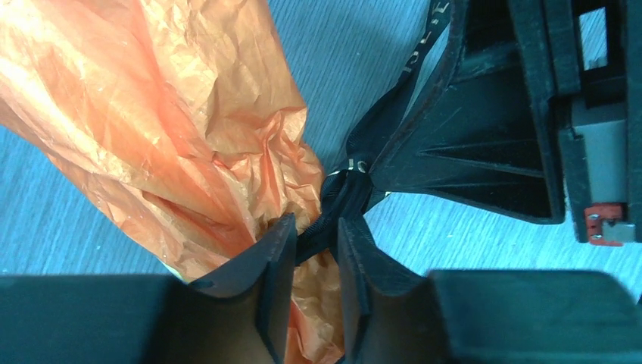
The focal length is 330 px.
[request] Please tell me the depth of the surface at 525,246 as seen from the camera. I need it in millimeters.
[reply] 195mm
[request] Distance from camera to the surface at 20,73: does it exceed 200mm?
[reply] Nope
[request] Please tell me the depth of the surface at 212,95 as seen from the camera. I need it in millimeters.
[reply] 116mm
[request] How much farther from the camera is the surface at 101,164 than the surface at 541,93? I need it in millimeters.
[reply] 37mm
